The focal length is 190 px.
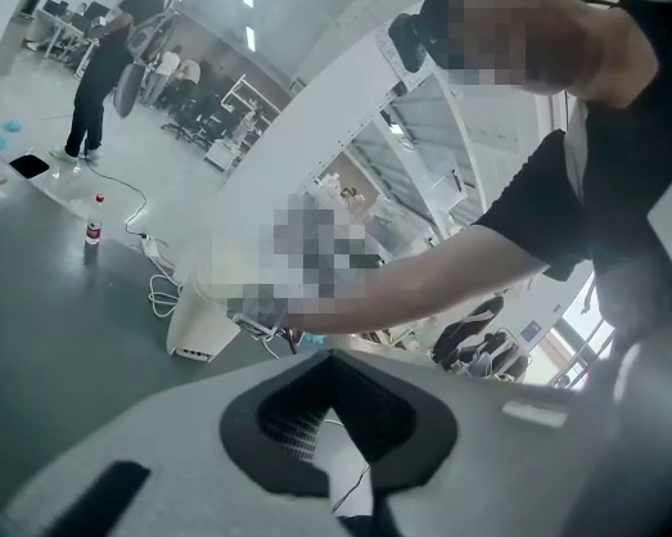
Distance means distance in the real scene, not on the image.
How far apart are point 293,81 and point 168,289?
17.419 feet

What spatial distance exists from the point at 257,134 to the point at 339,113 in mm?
4147

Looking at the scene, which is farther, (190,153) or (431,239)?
(190,153)

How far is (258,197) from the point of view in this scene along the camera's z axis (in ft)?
2.130

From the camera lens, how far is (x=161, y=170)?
162.0 centimetres

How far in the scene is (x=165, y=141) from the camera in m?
2.046

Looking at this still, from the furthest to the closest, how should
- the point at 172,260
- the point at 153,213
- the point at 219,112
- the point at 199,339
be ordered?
the point at 219,112 → the point at 153,213 → the point at 172,260 → the point at 199,339

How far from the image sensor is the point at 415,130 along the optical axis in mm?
1239

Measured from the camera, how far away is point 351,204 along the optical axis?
1473 millimetres

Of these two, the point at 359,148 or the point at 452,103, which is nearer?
the point at 452,103

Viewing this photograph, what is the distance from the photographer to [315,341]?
122.8 cm

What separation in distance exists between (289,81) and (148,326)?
5.584 metres

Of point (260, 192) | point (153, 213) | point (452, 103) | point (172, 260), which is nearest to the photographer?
point (260, 192)

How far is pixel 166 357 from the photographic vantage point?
515 millimetres

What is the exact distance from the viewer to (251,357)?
0.798 meters

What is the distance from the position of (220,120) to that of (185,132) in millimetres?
779

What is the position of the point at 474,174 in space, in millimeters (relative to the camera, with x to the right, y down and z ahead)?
(939, -617, 1073)

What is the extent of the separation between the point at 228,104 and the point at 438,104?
471.1cm

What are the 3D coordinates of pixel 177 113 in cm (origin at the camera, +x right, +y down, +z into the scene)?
(-311.3, -306.5, 247.3)

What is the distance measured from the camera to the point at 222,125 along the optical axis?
3101 millimetres

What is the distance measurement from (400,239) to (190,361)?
4.335ft

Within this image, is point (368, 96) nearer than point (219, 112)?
Yes

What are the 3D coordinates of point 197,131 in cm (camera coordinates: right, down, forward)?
(-277.1, -274.6, 282.6)
